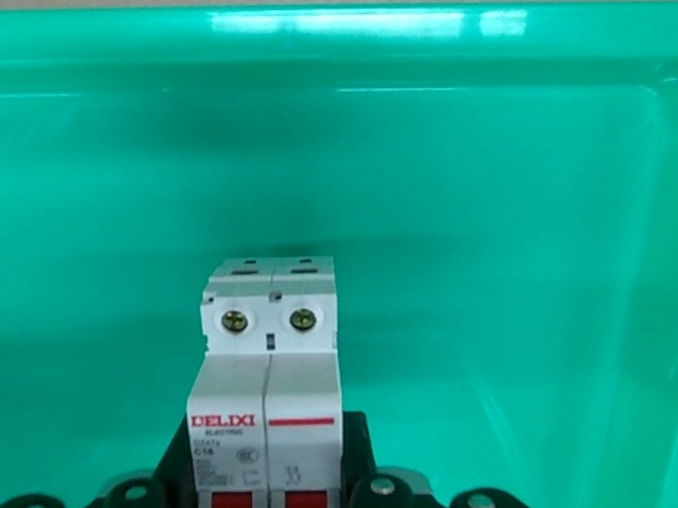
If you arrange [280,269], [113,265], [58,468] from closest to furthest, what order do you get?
[280,269] → [113,265] → [58,468]

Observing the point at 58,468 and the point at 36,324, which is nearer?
the point at 36,324

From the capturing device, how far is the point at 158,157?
18.5cm

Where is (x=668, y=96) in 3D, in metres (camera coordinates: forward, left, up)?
(0.178, -0.103, 0.049)

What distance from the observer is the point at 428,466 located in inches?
9.44

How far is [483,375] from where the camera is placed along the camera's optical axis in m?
0.223

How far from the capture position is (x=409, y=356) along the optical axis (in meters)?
0.219

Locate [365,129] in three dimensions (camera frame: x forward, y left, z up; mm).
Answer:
(185, -9, 41)

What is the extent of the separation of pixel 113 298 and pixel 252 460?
10.1 cm

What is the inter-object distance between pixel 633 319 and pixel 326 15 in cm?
15.5

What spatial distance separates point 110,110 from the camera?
17.8 cm

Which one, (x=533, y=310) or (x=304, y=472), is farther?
(x=533, y=310)

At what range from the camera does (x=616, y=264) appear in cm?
20.7

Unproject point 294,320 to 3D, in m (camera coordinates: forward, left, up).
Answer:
(0.152, 0.012, -0.018)

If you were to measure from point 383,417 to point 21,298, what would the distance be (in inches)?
5.80

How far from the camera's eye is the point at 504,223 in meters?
0.199

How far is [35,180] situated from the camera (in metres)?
0.186

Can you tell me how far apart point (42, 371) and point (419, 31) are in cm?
18.6

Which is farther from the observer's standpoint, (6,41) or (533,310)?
(533,310)

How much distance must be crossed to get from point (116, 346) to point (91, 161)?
0.238 feet

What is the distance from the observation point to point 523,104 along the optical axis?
0.603 feet

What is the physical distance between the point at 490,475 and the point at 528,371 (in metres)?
0.053

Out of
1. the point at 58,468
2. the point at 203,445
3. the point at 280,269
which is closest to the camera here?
the point at 203,445
